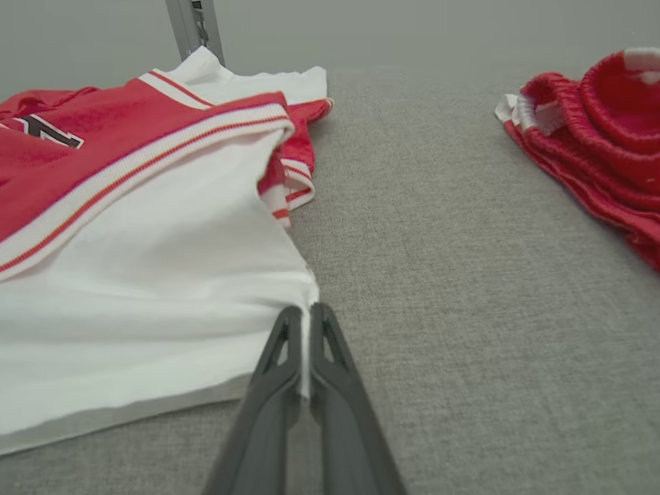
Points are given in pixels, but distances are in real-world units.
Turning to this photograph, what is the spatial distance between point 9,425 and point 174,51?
624mm

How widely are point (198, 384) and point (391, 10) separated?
644mm

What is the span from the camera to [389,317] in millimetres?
129

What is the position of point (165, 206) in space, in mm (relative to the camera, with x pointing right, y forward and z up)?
(-53, 116, 13)

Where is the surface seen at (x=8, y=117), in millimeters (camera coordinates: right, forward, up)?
(-192, 208, 79)

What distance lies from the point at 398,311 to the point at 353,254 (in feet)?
0.10

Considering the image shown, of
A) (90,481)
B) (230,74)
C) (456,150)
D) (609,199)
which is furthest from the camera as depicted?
(230,74)

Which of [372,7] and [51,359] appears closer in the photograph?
[51,359]

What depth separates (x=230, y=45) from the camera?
1.971ft

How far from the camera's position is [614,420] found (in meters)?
0.11

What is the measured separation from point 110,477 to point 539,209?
0.20 metres

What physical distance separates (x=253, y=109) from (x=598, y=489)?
15.1 cm

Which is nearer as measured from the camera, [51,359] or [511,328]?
[51,359]

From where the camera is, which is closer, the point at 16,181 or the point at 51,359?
the point at 51,359

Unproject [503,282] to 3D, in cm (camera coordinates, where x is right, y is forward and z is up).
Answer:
(6.5, 14.3, -1.3)

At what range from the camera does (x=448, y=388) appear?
112 mm

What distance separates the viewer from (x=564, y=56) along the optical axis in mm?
657

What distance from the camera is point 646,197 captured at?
0.520 ft

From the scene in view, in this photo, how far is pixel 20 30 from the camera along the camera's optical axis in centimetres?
52.3

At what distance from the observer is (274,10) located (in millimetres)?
576

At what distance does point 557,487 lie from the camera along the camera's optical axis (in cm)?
9.5

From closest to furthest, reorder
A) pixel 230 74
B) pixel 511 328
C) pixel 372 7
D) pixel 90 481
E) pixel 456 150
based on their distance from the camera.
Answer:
pixel 90 481 → pixel 511 328 → pixel 456 150 → pixel 230 74 → pixel 372 7

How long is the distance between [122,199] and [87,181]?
17mm
